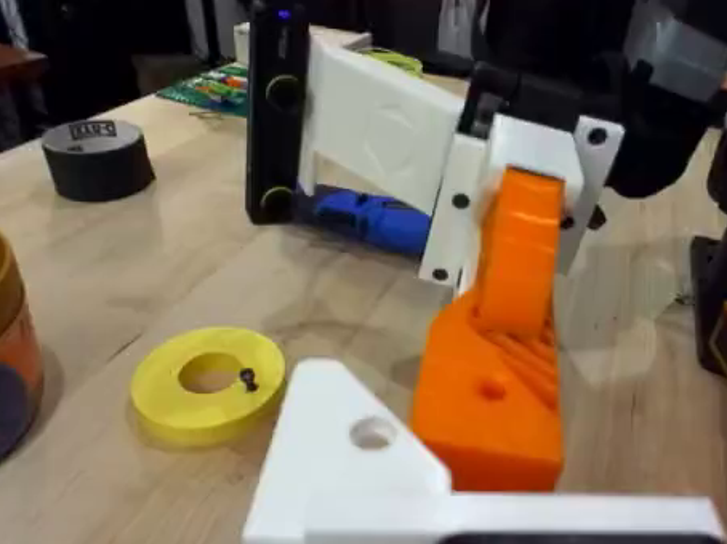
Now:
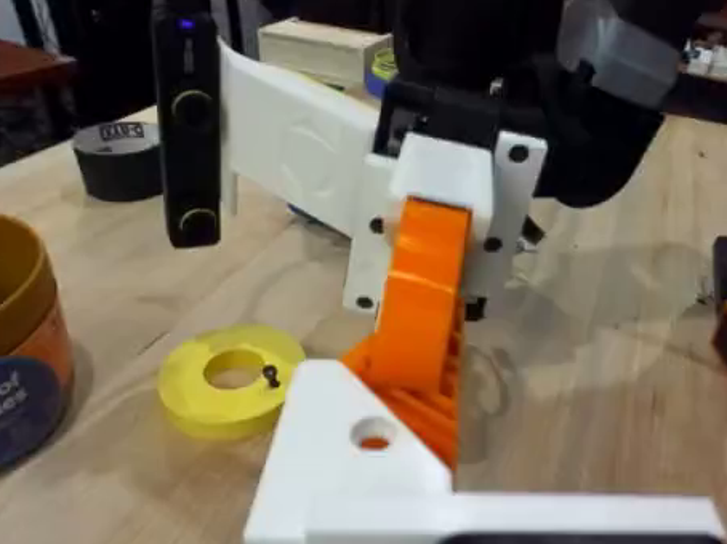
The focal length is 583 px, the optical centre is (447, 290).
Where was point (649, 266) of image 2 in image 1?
[629, 266]
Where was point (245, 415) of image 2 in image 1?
[222, 419]
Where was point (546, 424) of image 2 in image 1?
hidden
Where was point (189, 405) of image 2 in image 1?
[164, 410]
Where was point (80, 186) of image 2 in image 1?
[49, 186]
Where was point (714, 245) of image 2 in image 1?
[691, 245]
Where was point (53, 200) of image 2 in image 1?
[19, 201]
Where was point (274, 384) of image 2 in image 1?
[251, 388]
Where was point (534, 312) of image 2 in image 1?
hidden
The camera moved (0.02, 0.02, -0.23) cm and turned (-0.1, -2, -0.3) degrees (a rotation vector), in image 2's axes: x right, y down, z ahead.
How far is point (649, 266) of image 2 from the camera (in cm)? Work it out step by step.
Same point in image 1: (629, 266)
Lens distortion: small
With the camera's turn undone = (629, 266) rotated by (0.1, 2, 0.3) degrees = (652, 266)
Shift in x = 652 − 649 = 3 px, too small to triangulate
Estimated depth ≈ 53.8 cm
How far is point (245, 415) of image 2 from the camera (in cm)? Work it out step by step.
Same point in image 1: (222, 419)
Lens distortion: small
With the camera's turn undone = (222, 419) rotated by (0.1, 2, 0.3) degrees = (245, 415)
Shift in x = 245 − 245 = 0 px, too small to triangulate
Estimated depth ≈ 34.1 cm
